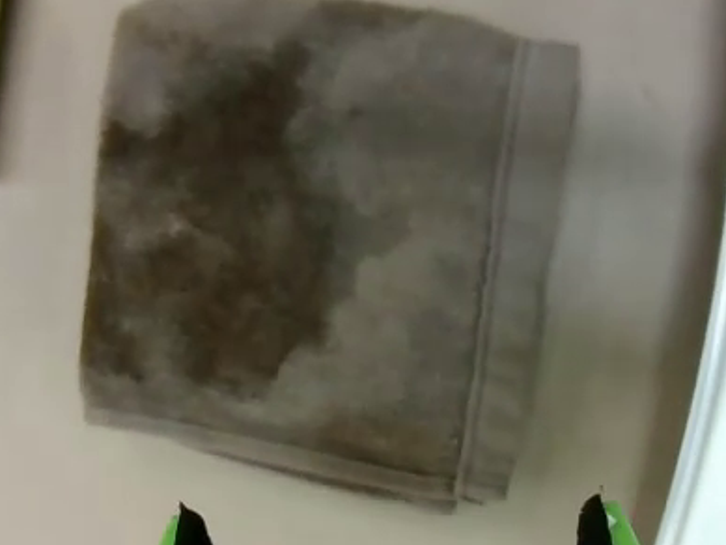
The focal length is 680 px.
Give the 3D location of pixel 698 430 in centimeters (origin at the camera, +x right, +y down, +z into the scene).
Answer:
(10.4, 4.7, 18.9)

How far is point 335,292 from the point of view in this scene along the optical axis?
229 millimetres

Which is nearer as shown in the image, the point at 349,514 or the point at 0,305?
the point at 349,514

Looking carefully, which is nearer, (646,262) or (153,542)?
(646,262)

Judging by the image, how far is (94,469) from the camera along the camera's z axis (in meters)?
0.277

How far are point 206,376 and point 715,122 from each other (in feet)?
0.655

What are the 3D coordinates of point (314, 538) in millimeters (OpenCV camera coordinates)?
(-19, 105, 255)

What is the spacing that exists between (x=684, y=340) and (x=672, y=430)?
3.2 centimetres

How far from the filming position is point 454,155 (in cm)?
21.3

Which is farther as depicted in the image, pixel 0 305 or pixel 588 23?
pixel 0 305

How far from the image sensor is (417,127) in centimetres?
21.5

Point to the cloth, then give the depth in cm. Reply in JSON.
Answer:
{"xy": [314, 232], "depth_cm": 22.9}

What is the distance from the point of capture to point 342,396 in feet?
0.757

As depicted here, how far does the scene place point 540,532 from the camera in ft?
0.766

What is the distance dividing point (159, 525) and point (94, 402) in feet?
0.210

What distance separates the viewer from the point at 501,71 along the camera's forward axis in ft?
0.678

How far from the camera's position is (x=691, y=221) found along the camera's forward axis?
0.209m

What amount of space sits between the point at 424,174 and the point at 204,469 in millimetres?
146
